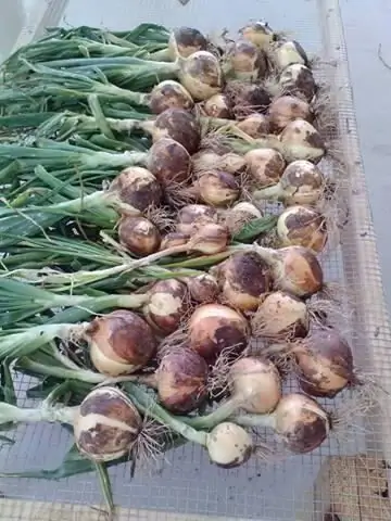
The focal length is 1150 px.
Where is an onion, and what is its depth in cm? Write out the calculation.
Location: (106, 424)
Edges: (100, 460), (113, 388)
Size in pixels = √((113 - 100)² + (460 - 388)²) = 73 px
Real size ≈ 8.0 cm
Distance from the camera = focal length · real size / size in pixels = 1150 · 8.0 / 73 = 126.0 cm
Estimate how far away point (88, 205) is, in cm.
150.9
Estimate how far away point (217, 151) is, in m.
1.61
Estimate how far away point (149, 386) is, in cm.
130.5
